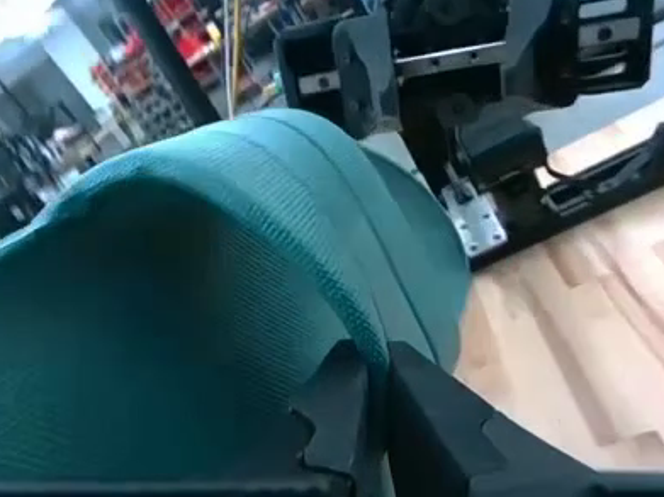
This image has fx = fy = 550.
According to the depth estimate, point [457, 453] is 2.5 inches from the camera.
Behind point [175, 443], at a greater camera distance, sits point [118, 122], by 176.8 inches.
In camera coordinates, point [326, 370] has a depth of 3.5 inches.
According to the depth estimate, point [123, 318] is 5.2 inches from the camera.
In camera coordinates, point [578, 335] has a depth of 20.8 inches.
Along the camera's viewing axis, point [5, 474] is 4.3 inches out.
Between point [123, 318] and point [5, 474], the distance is 1.6 inches.
